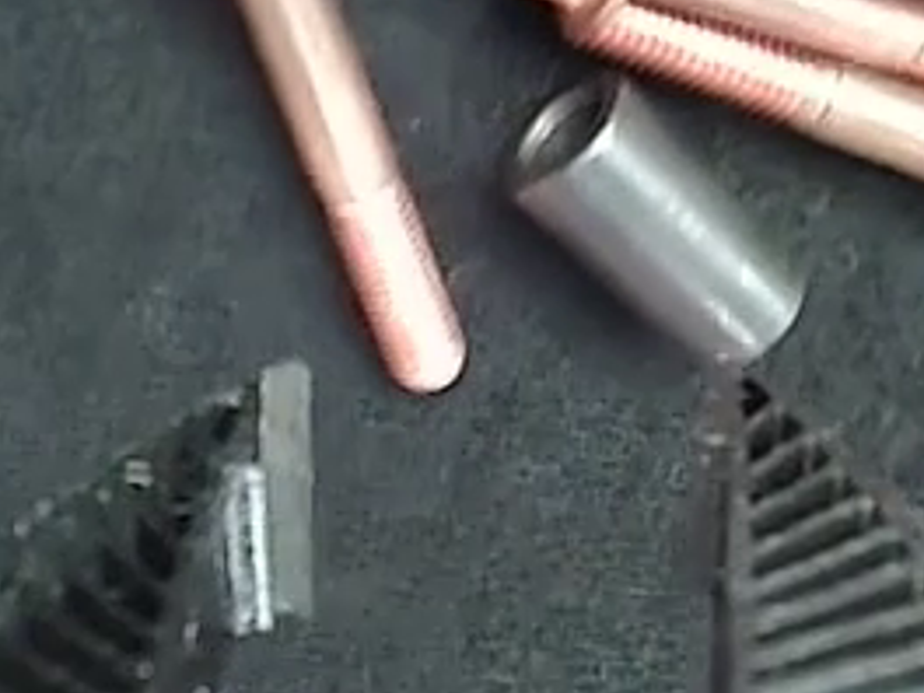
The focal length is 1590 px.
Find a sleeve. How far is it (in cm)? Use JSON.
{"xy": [659, 215], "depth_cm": 16.8}
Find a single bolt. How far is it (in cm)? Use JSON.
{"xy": [306, 75], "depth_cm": 16.2}
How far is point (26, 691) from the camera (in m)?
0.092
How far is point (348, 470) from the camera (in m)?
0.192
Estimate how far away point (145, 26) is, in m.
0.165
